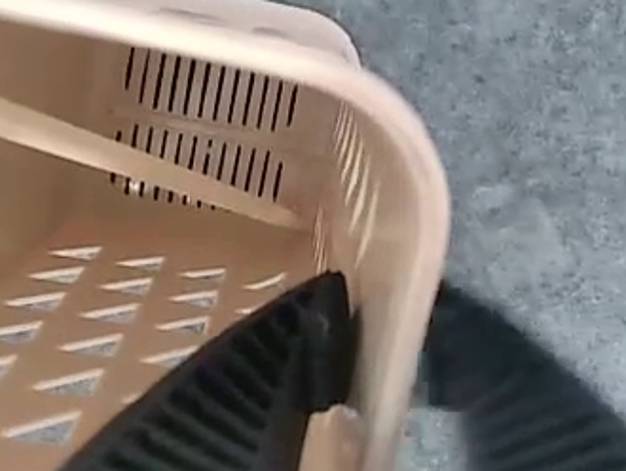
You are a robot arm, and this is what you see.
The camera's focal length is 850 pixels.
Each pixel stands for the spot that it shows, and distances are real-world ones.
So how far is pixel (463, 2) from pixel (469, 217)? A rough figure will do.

That's roughly 6 cm.

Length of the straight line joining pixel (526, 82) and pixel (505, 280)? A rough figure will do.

About 6 cm apart.

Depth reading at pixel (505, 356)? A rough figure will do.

The camera is 11 cm from pixel (505, 356).

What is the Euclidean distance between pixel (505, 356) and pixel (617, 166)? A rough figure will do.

Just about 15 cm.

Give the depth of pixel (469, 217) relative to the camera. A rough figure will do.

The depth is 25 cm.

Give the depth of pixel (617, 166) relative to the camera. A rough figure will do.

About 25 cm.

